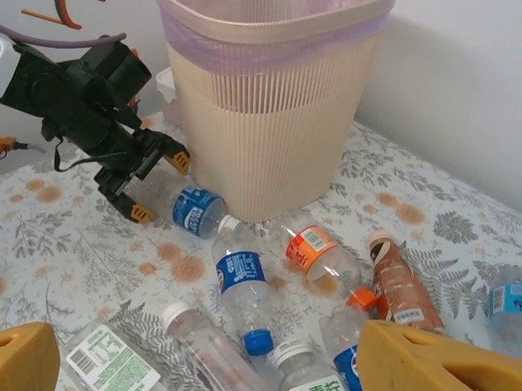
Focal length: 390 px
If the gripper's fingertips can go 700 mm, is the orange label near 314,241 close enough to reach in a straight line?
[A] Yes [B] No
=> A
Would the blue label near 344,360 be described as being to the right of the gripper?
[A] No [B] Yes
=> B
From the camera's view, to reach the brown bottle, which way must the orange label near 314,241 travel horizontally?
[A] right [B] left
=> A
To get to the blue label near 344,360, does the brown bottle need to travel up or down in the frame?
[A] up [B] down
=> B
